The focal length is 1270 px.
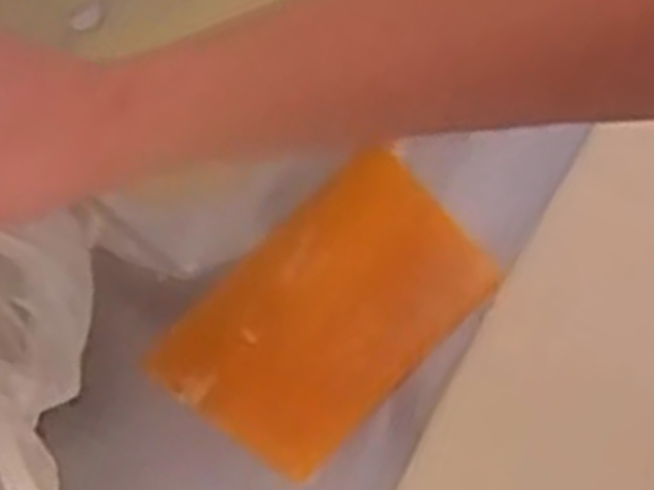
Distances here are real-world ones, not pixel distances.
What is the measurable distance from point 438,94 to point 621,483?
36.9cm

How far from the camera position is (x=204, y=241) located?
63.6cm

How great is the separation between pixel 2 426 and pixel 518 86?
25.1 cm

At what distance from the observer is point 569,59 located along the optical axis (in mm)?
415

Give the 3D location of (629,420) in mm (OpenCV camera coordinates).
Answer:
(166, 96, 727)

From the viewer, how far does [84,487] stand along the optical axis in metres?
0.699

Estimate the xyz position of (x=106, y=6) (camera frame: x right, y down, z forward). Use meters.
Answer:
(-0.140, -0.151, 0.789)

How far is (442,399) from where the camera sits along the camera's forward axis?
28.56 inches

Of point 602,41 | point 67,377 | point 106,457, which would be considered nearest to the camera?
point 602,41

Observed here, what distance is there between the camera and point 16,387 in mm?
539

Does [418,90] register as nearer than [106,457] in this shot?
Yes

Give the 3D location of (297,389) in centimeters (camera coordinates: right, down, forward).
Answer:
(-1.7, 8.1, 72.1)

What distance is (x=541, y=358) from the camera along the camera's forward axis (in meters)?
0.730

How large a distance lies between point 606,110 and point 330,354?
32.8cm

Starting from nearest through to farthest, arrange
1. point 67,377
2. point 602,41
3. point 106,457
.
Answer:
point 602,41, point 67,377, point 106,457

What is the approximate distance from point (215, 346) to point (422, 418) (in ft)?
0.401

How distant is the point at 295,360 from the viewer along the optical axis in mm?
723

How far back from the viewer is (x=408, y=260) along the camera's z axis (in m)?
0.731

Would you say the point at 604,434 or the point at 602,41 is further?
the point at 604,434

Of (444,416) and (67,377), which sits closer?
(67,377)

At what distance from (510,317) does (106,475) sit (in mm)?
242

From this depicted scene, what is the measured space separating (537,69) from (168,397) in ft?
1.196

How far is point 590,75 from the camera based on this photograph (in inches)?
16.50
